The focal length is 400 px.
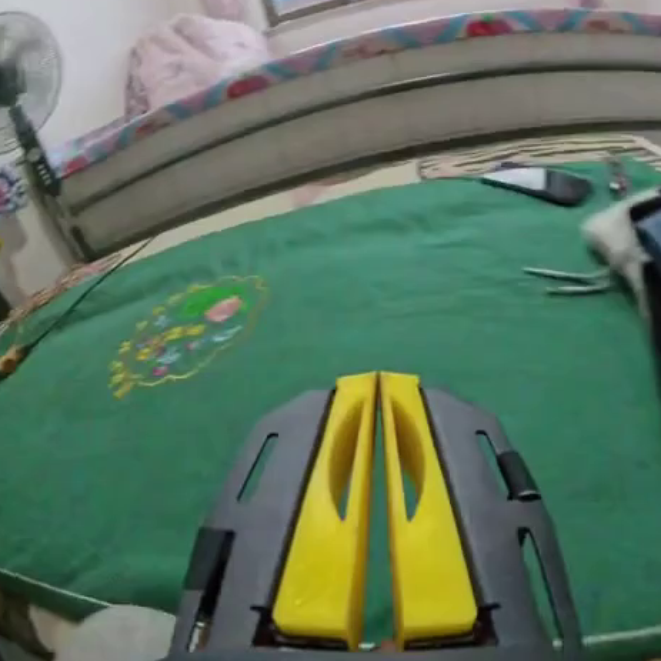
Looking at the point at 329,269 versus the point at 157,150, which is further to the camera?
the point at 157,150

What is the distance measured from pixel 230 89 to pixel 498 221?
140.2cm

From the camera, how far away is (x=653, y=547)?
0.195 metres

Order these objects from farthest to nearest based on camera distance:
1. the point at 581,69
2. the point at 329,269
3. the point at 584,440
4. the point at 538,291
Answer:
the point at 581,69, the point at 329,269, the point at 538,291, the point at 584,440

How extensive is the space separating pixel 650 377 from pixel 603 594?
220mm

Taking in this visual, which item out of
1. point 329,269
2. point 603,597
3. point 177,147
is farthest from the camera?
point 177,147

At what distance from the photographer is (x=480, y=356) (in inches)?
15.80

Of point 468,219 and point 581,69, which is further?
point 581,69

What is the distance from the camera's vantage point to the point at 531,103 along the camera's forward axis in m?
1.352

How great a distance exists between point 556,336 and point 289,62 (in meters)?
1.555

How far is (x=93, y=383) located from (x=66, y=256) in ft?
5.826

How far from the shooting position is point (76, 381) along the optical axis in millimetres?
712

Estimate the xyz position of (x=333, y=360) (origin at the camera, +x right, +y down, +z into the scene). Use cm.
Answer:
(0.3, 3.5, 47.8)

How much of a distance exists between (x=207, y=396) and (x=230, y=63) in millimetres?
2871

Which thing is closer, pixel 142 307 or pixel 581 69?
pixel 142 307

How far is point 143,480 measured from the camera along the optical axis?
0.436 metres

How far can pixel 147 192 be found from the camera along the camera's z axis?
1819mm

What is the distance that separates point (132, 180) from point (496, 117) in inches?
64.80

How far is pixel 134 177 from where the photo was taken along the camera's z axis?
1778mm

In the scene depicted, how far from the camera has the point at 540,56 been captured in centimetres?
123.3

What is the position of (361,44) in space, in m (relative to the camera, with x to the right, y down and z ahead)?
(0.086, -1.106, 1.352)

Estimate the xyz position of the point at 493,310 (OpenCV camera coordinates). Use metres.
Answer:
(0.192, -0.028, 0.451)

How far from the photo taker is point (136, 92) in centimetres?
241.7
